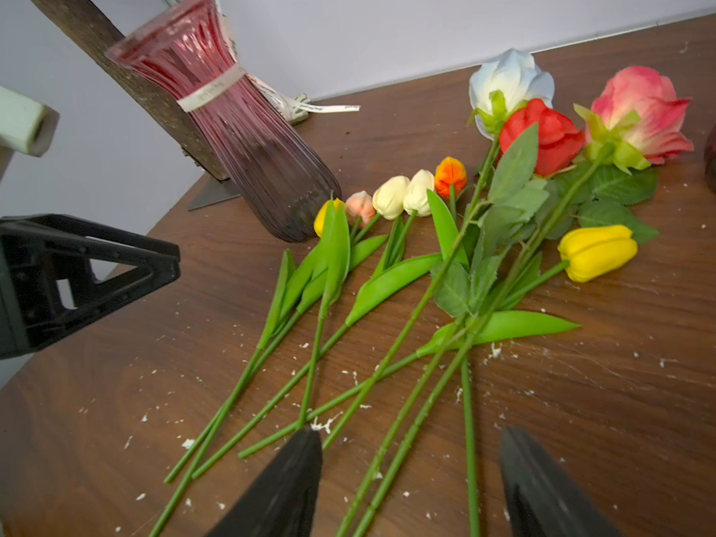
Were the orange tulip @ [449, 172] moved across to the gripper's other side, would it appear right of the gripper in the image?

no

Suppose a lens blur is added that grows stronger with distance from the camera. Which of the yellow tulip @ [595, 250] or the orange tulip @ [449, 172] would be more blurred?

the orange tulip

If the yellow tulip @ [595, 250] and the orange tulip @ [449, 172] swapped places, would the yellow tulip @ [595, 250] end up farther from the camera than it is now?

yes

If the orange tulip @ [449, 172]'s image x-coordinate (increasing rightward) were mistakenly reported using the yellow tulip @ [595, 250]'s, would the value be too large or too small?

too large

